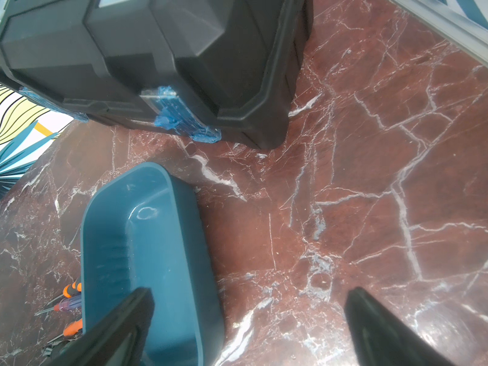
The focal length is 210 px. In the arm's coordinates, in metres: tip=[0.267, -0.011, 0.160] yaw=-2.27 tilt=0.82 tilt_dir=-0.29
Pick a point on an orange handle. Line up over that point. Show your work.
Orange handle: pixel (70, 331)
Going straight down, the gripper lands at: (302, 266)
Error right in the image ≈ -0.366 m
Error up in the image ≈ -0.105 m
Image right, in the arm's axes = (cos(yaw), sin(yaw)) = (cos(-2.27), sin(-2.27)) = (-0.644, -0.765)
Image up, in the arm's axes = (-sin(yaw), cos(yaw)) = (0.765, -0.644)
Move = error right · image right + error up · image up = -0.366 · (-0.644, -0.765) + (-0.105) · (0.765, -0.644) = (0.155, 0.348) m
Target = tip + move = (0.267, -0.011) + (0.155, 0.348) = (0.422, 0.337) m
Length of the move = √(0.155² + 0.348²) = 0.381 m
Already lined up (within 0.02 m)? 0.381 ≥ 0.02, so no
